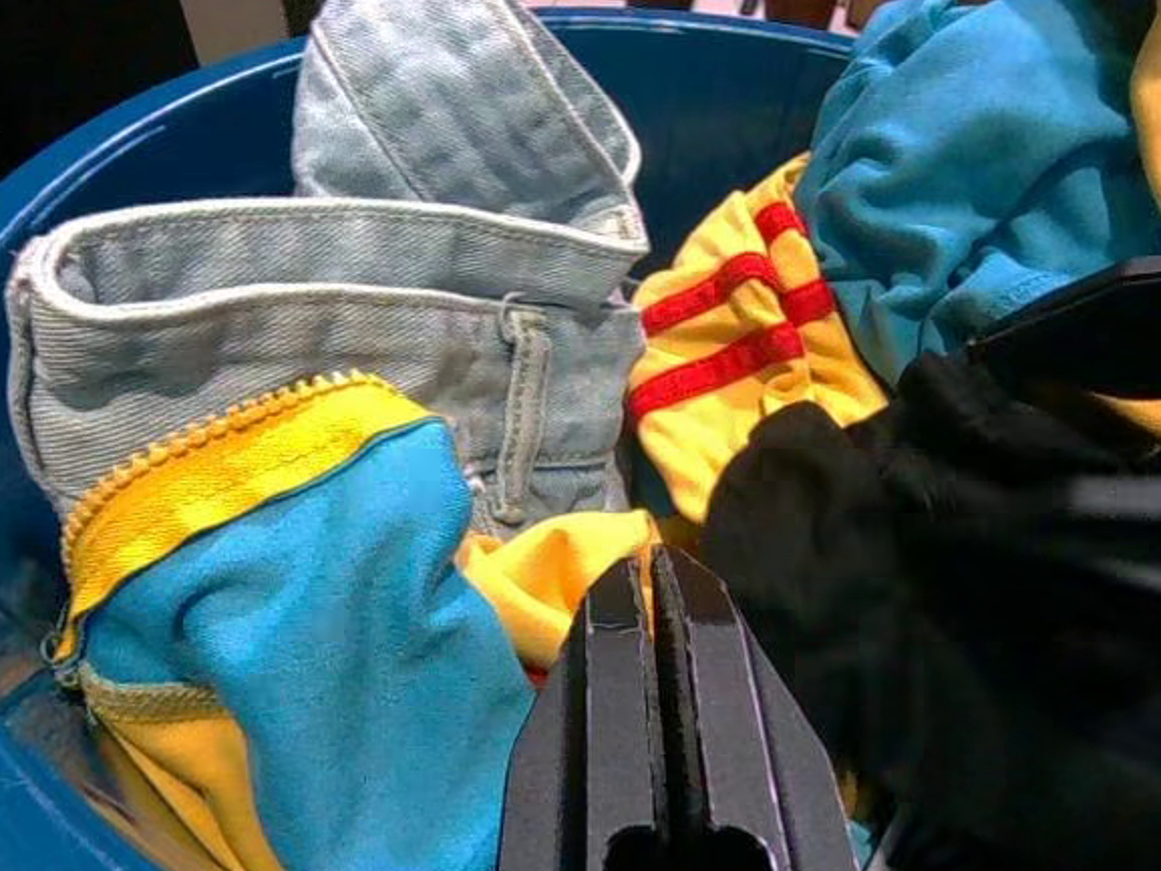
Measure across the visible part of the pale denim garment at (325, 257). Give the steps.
Real span ≈ 12.8 cm
Edge pixels: (29, 244), (624, 272)
Span in the image = sqrt((624 - 29)^2 + (272 - 244)^2) = 596 px
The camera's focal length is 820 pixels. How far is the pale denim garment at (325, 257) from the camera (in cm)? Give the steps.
Distance = focal length * real span / span in the image = 820 * 12.8 / 596 = 17.6 cm
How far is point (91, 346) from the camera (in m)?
0.135
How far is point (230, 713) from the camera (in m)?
0.143
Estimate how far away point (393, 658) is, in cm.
14.1
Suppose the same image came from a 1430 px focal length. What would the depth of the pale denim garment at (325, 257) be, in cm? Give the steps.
Distance = focal length * real span / span in the image = 1430 * 12.8 / 596 = 30.7 cm
